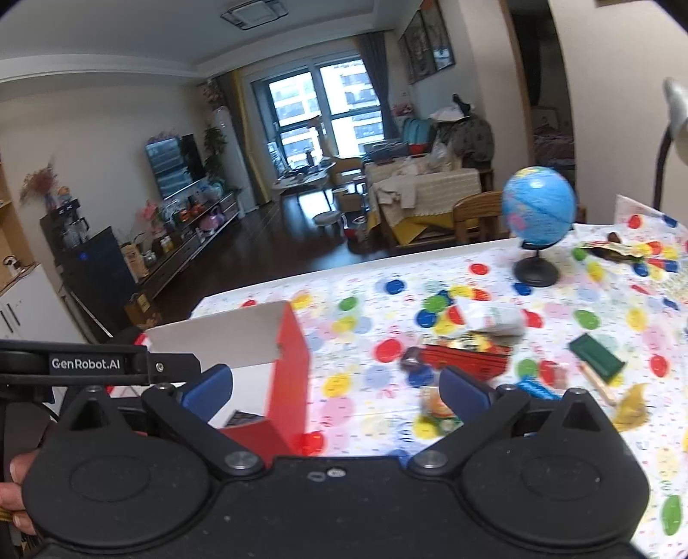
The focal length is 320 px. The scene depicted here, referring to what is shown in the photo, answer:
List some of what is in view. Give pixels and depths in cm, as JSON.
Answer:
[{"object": "green pack", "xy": [596, 355], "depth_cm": 32.9}]

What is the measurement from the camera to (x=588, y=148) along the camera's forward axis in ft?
2.751

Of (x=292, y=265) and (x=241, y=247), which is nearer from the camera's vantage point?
(x=292, y=265)

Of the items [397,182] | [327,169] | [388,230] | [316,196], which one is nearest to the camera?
[397,182]

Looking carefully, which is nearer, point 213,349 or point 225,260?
point 213,349

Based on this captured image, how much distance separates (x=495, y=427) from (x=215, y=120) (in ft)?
16.797

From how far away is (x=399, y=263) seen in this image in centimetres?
69.4

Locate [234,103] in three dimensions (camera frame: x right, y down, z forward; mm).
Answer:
(-1562, -2870, 4076)

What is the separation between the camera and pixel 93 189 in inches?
83.84

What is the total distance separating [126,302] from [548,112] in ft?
19.395

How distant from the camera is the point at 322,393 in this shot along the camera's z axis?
0.433 metres

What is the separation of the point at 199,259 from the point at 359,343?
11.097 feet

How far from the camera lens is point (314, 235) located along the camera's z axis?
318.2 centimetres

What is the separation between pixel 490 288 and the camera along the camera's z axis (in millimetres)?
538

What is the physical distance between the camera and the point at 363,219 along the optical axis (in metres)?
2.508

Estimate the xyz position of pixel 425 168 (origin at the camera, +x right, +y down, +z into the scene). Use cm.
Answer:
(63.4, -90.5, 215.3)

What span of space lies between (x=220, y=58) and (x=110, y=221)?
292.1 cm

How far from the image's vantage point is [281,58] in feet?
12.717
